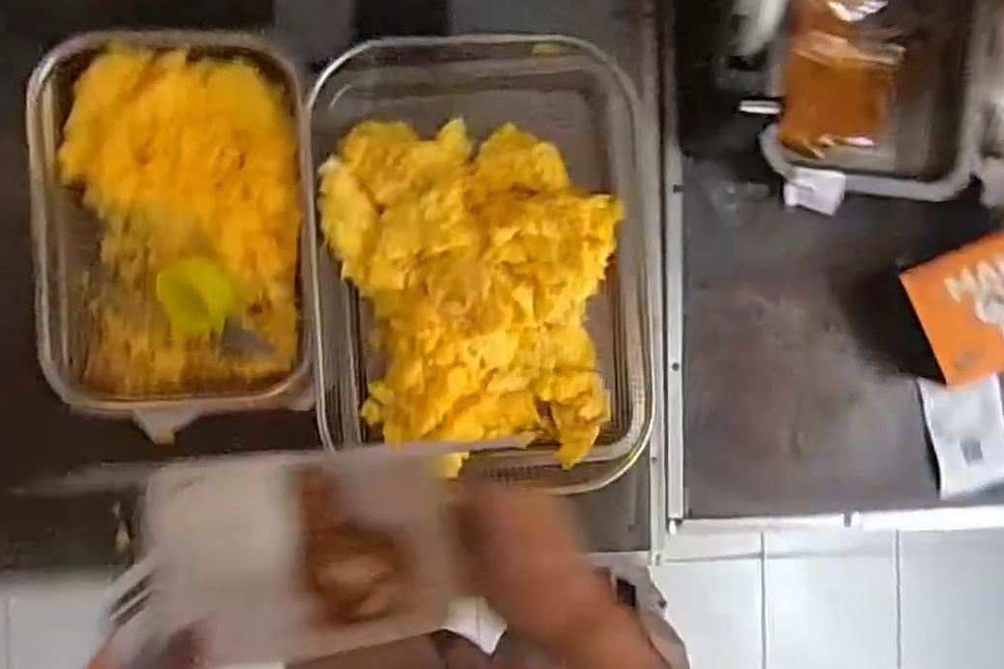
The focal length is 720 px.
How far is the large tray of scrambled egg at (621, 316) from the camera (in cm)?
61.4
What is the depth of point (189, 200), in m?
0.567
